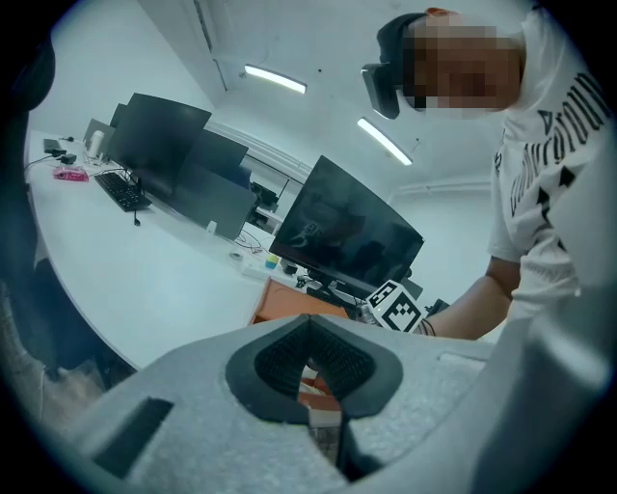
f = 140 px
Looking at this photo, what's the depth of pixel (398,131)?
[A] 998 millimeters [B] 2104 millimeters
B
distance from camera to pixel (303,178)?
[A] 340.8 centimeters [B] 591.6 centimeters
A
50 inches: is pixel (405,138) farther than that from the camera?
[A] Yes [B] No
A
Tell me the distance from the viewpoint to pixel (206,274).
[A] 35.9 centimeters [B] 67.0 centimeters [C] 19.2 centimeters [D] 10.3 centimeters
A
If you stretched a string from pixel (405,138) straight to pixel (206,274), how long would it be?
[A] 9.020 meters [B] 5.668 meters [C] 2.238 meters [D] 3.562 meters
D
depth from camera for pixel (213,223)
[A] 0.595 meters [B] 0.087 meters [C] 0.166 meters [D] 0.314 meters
A
